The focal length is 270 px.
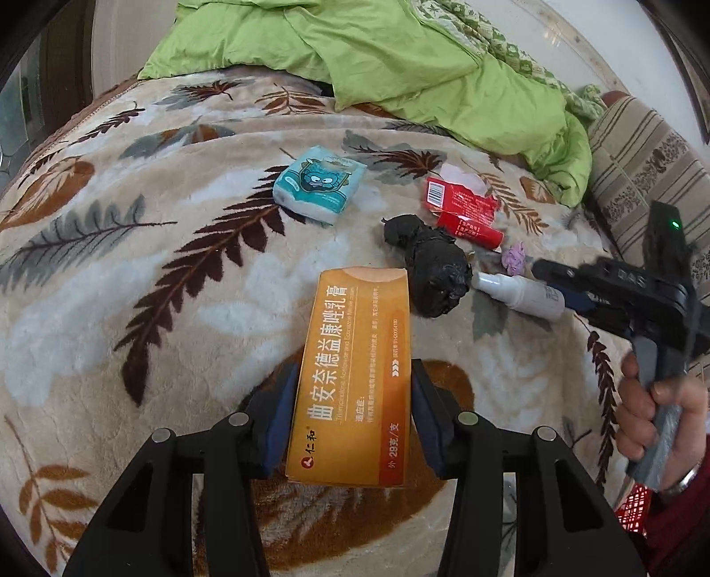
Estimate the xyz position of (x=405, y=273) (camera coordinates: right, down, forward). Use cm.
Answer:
(2.7, -1.2, 14.2)

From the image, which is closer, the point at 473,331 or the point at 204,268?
the point at 204,268

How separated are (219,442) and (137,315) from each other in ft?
0.325

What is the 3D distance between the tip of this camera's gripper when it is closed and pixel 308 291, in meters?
0.053

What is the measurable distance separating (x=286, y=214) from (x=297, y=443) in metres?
0.155

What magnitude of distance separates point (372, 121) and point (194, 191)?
29.2 centimetres

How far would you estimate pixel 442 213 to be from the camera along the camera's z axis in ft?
0.737

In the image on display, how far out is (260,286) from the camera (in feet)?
0.495

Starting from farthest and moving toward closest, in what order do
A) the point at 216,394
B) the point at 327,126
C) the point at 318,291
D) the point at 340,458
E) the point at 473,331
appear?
the point at 327,126
the point at 473,331
the point at 318,291
the point at 216,394
the point at 340,458

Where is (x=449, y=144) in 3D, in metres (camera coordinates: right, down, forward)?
(0.167, -0.263, 0.403)

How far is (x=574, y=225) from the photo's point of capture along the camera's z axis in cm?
36.1

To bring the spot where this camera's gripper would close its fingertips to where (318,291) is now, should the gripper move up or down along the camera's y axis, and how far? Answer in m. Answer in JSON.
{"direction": "up", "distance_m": 0.037}

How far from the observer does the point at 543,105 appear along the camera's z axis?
0.398m

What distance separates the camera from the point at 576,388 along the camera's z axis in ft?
0.568

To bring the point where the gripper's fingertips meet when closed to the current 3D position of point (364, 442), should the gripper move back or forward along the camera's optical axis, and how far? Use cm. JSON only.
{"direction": "back", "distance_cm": 4.2}

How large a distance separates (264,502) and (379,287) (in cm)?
11.7

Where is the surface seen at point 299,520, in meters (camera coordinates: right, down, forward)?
(-0.023, 0.097, 0.086)

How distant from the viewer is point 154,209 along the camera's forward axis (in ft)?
0.510

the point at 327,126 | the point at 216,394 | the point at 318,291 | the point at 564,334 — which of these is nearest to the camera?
the point at 216,394

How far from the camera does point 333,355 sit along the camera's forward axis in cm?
11.2

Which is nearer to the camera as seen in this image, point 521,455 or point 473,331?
point 521,455

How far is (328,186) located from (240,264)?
87 millimetres

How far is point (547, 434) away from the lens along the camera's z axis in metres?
0.061

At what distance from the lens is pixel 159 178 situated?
0.551 feet

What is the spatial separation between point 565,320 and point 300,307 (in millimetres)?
262

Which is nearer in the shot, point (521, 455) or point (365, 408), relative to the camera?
point (521, 455)

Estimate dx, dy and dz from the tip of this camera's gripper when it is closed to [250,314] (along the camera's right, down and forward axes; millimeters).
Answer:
(-55, -25, 9)
